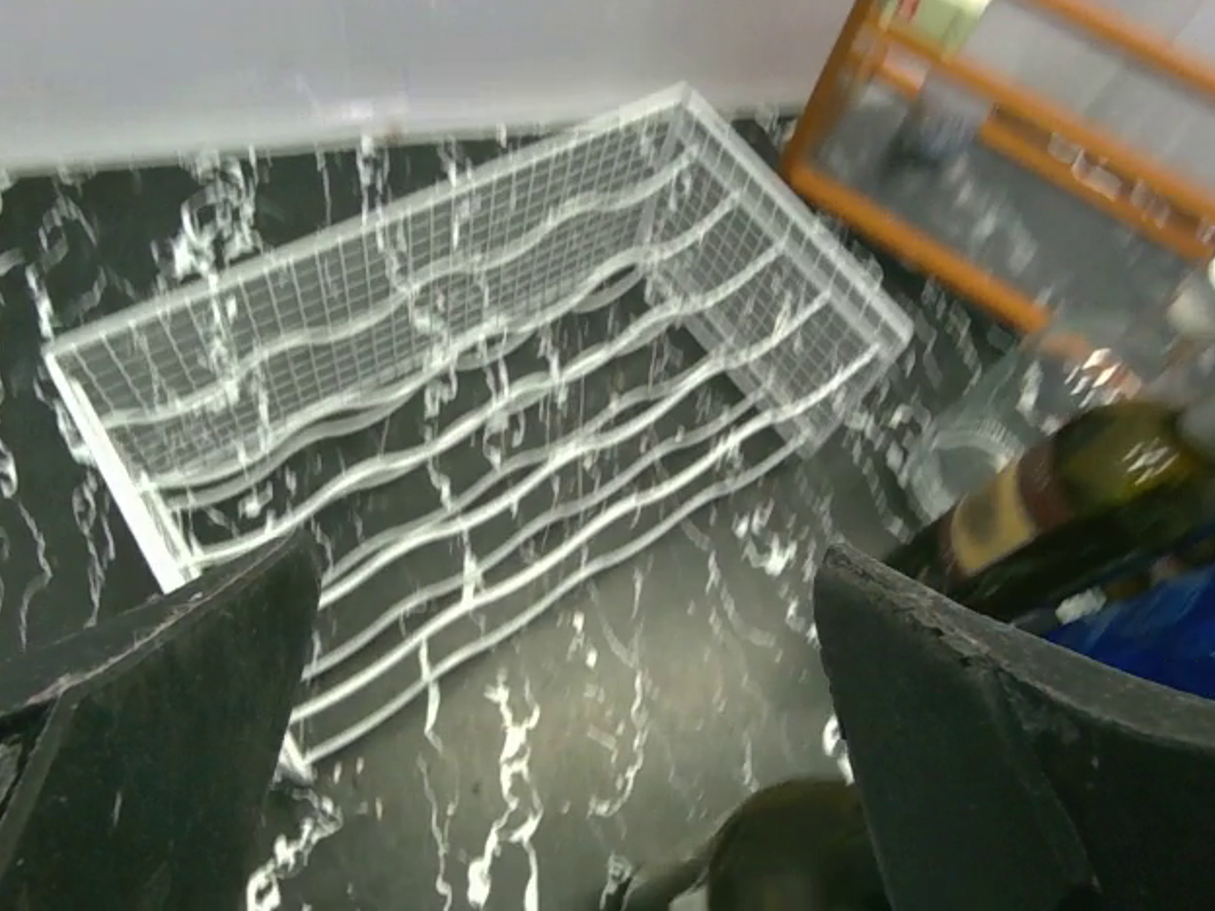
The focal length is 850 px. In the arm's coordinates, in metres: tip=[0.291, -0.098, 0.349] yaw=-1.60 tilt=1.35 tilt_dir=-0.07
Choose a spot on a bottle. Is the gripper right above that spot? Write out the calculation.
Bottle: at (1118, 487)
Spot straight below the gripper: (469, 773)
Offset right in the picture ≈ 0.264 m
Offset up in the picture ≈ 0.098 m
Picture right, in the arm's axes = (cos(yaw), sin(yaw)) = (cos(-1.60), sin(-1.60)) = (-0.029, -1.000)
Picture up, in the arm's axes = (-sin(yaw), cos(yaw)) = (1.000, -0.029)
Move = offset right × picture right + offset up × picture up = 0.264 × (-0.029, -1.000) + 0.098 × (1.000, -0.029) = (0.090, -0.267) m
Target = tip + move = (0.291, -0.098) + (0.090, -0.267) = (0.381, -0.365) m
Length of the move = √(0.090² + (-0.267)²) = 0.282 m
Lined up (within 0.02 m)? 0.282 ≥ 0.02, so no
